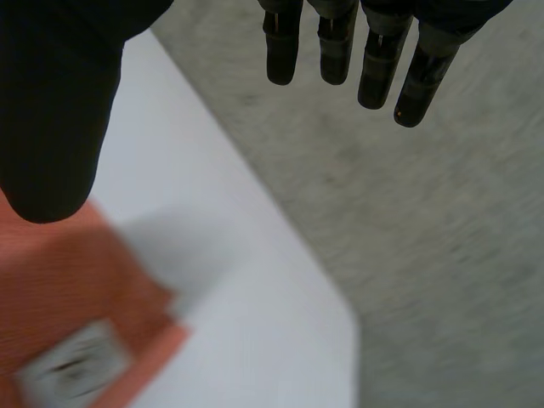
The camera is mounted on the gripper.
the spot at pixel column 110, row 124 depth (from camera) (cm): 34
depth to the towel at column 76, row 290 (cm): 21
Euclidean distance the spot at pixel column 187, row 35 to the towel at column 76, row 290 (cm): 52
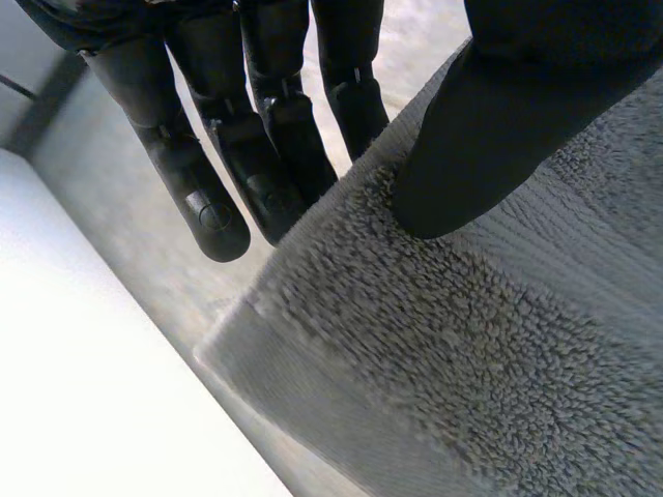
the spot at pixel column 178, row 290 depth (from camera) (cm): 76
depth to the spot at pixel column 151, row 188 (cm): 87
Euclidean distance the spot at pixel column 178, row 290 to the spot at pixel column 222, row 445 (cm): 29
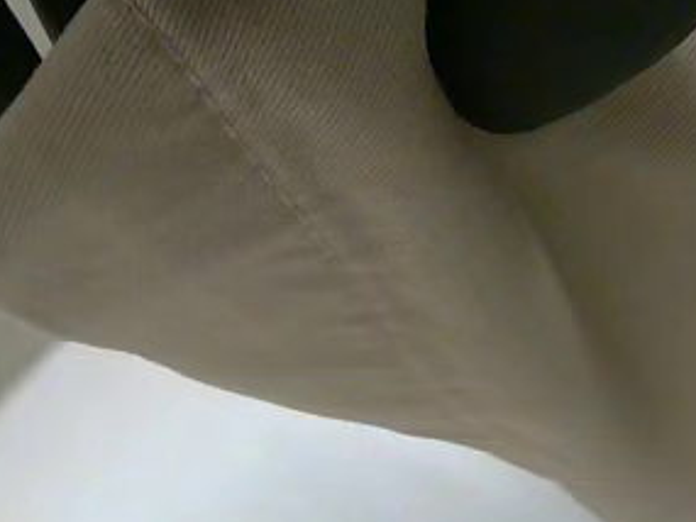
the spot at pixel column 516, row 506 depth (from camera) (cm): 35
depth to the spot at pixel column 445, row 474 (cm): 37
Euclidean distance the spot at pixel column 467, row 511 to the spot at pixel column 8, row 330 (cm): 42
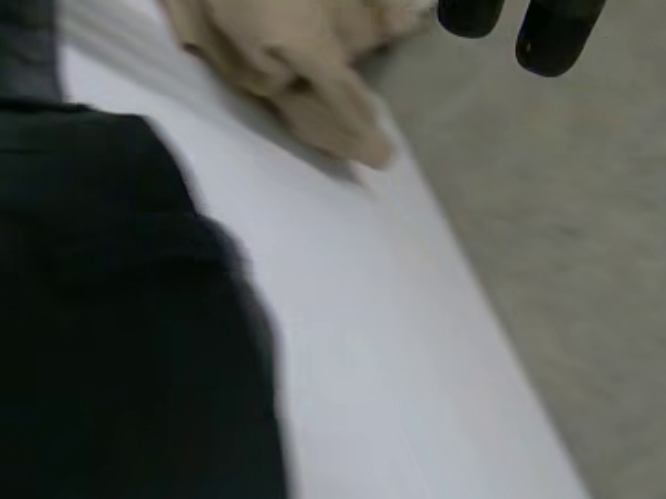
the beige garment at column 255, row 4 depth (from camera) (cm): 49
depth to the spot at pixel column 421, row 158 (cm): 86
Euclidean distance the spot at pixel column 421, row 158 to the beige garment at column 255, row 4 (cm): 40
